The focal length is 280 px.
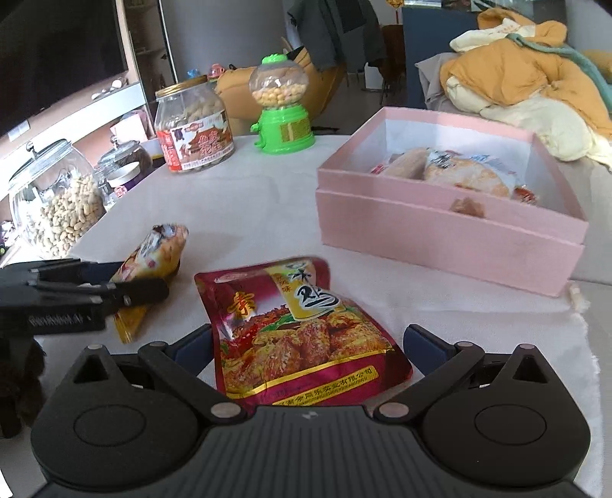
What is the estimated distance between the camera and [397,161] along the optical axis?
260mm

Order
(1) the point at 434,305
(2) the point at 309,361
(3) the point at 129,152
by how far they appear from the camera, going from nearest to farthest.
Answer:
(2) the point at 309,361 → (1) the point at 434,305 → (3) the point at 129,152

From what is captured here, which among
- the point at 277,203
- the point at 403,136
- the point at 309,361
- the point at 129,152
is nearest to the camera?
the point at 309,361

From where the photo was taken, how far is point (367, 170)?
28.9 centimetres

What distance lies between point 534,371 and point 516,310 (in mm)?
120

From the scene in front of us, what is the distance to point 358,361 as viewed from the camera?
0.120m

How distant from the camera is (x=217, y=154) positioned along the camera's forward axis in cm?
40.1

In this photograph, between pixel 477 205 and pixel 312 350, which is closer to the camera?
pixel 312 350

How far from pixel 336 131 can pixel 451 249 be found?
205.4cm

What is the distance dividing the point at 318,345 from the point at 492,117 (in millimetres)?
910

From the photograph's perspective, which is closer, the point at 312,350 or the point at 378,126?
the point at 312,350

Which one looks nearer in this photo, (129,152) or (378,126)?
(378,126)

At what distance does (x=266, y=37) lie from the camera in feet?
10.887

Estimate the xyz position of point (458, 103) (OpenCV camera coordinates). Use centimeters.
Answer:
(52.1, -54.6, 79.8)

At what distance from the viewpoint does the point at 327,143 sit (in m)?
0.408

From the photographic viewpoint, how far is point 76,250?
0.932 feet

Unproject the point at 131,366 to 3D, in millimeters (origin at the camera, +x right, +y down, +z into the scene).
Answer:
(-55, 33, 70)

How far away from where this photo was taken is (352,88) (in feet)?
10.771

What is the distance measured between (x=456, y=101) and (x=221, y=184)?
895 millimetres

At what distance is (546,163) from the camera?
0.197 metres

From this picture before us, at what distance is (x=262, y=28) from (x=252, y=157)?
4.342m

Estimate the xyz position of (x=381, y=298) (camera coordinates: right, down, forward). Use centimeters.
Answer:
(4.7, 2.7, 18.5)

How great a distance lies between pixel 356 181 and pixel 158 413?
172 mm
